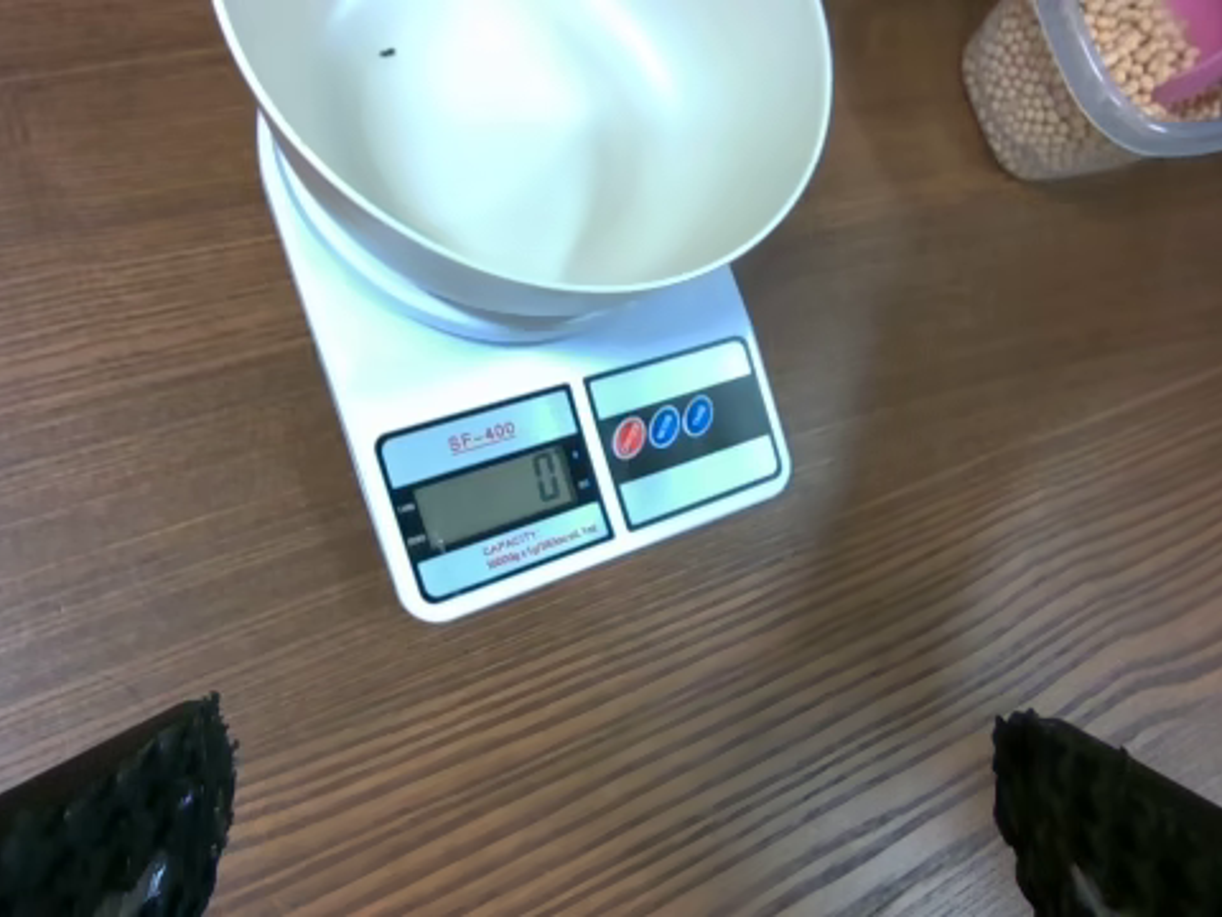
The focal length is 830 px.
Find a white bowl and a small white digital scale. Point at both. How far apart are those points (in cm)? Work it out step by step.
White bowl: at (556, 149), depth ≈ 27.7 cm
Small white digital scale: at (561, 444), depth ≈ 27.9 cm
Gap across the image ≈ 9.9 cm
Depth gap = 27.9 - 27.7 = 0.2 cm
Total distance = sqrt(gap across the image^2 + depth gap^2) = sqrt(9.9^2 + 0.2^2) = 9.9 cm
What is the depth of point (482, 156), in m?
0.268
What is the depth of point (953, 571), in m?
0.353
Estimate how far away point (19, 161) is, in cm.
25.3
